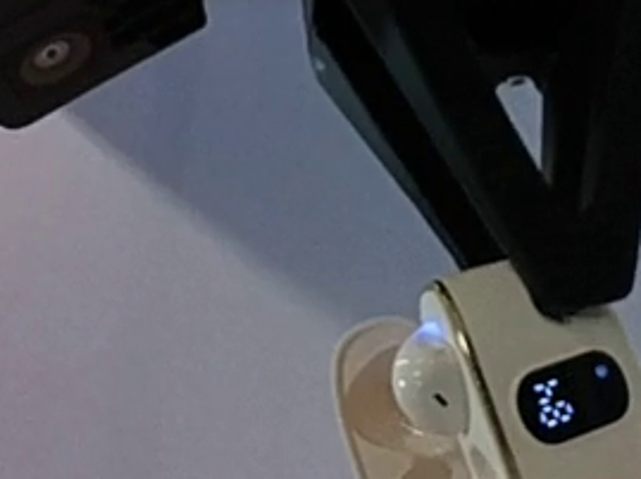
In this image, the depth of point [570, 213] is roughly 0.125 metres.
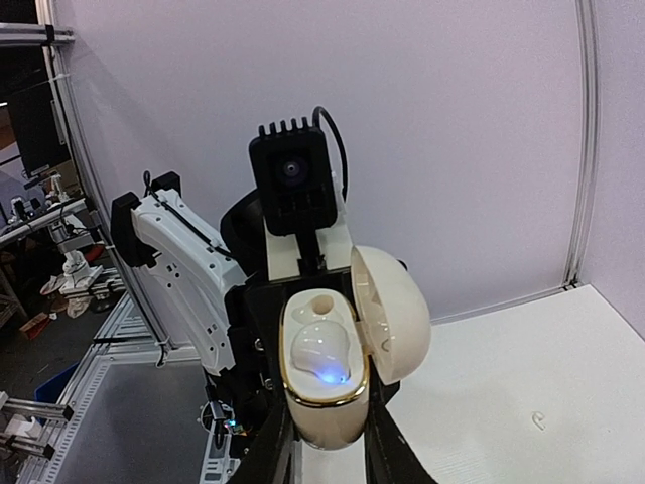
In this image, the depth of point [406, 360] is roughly 0.074 metres.
